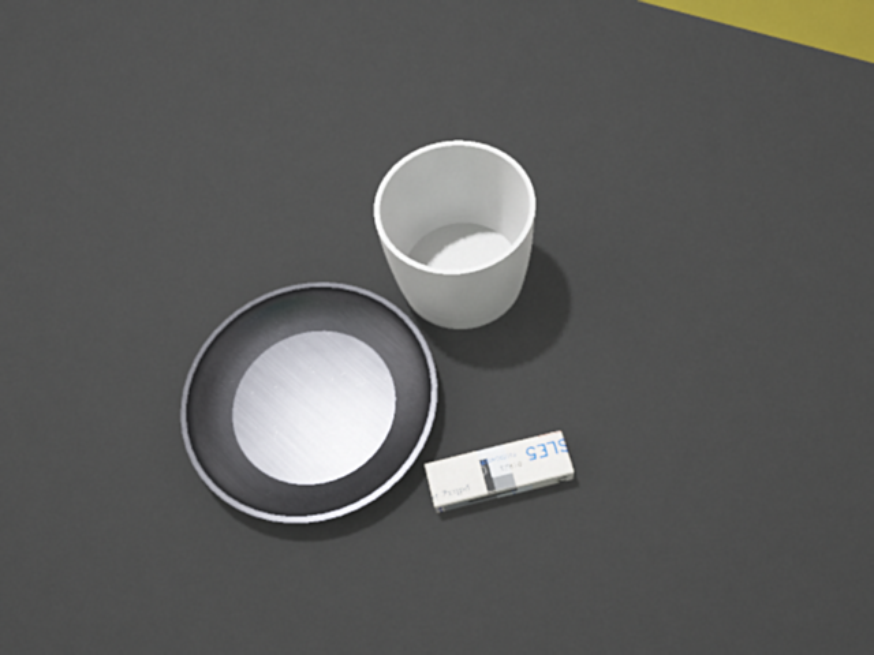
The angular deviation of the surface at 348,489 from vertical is 68°.
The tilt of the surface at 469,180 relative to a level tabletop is 86°.
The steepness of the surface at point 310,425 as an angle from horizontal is 0°.
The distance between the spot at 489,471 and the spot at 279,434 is 5.7 in.
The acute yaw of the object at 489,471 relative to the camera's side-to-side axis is 13°.
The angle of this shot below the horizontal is 62°.
